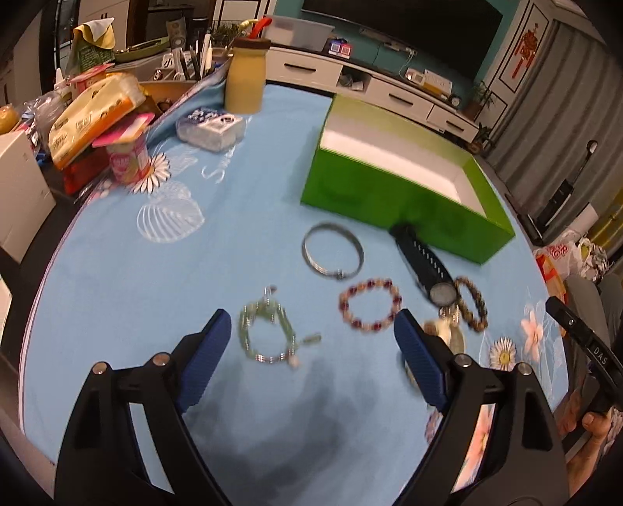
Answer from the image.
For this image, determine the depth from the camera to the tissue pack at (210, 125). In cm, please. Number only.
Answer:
26.2
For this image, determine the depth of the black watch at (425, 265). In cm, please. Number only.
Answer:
22.5
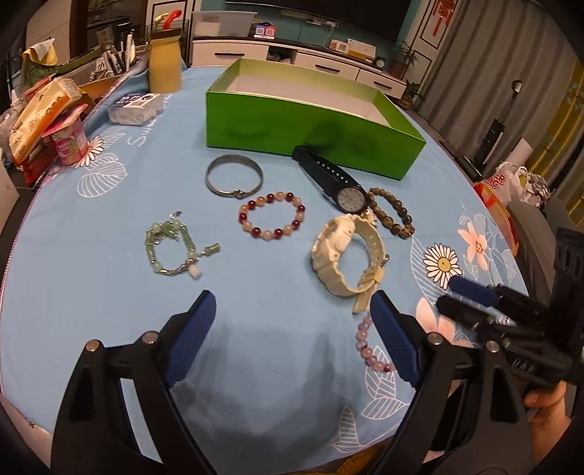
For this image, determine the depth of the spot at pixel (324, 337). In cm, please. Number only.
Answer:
15.2
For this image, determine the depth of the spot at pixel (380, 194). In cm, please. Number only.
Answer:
26.5
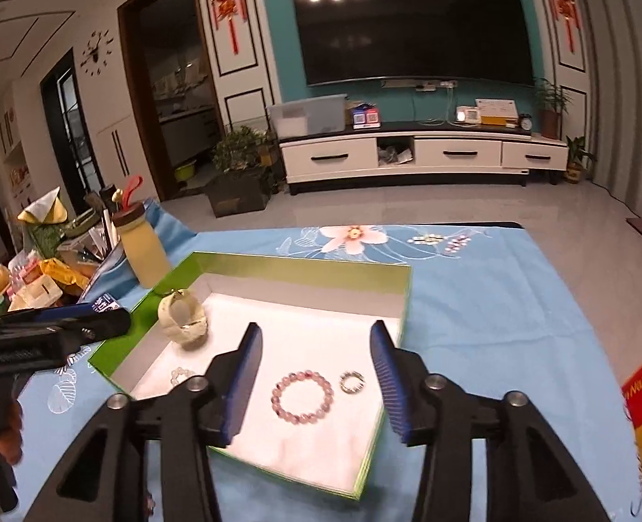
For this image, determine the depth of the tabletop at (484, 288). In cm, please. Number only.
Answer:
31.5
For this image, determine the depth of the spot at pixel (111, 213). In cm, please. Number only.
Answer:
43.6
